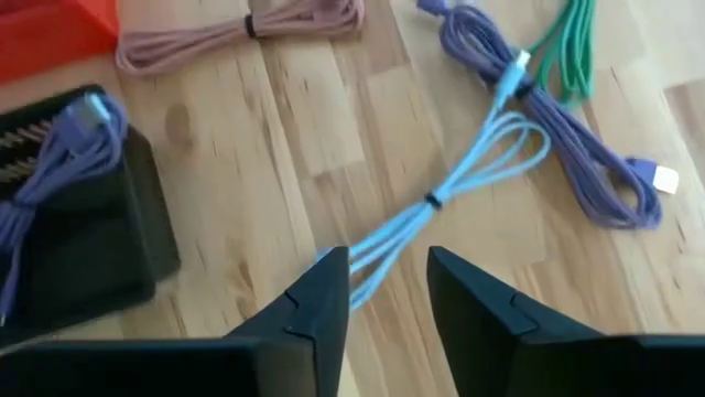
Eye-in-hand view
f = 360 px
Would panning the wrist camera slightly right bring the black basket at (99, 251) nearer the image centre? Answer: no
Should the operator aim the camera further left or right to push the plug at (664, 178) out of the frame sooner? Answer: left
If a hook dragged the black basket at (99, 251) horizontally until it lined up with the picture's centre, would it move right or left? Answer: right
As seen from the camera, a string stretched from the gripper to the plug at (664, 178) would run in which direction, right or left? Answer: right
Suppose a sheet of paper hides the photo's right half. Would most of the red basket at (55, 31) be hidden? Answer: no
